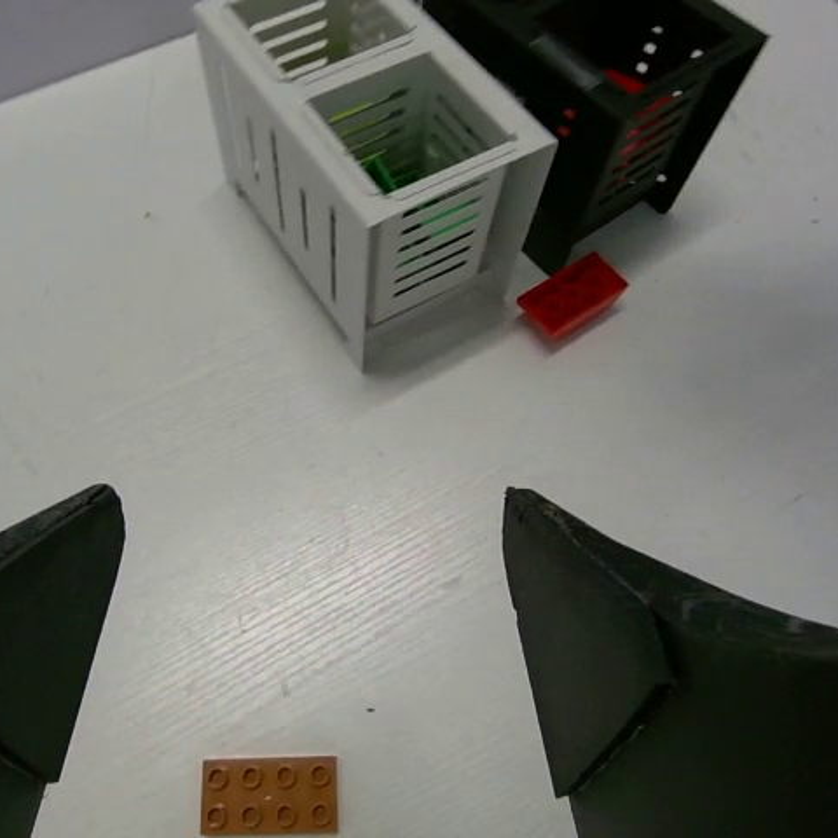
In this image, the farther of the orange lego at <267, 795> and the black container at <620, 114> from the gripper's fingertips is the black container.
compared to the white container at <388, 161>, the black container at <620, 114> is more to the right in this shot.
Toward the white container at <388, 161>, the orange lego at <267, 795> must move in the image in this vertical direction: up.
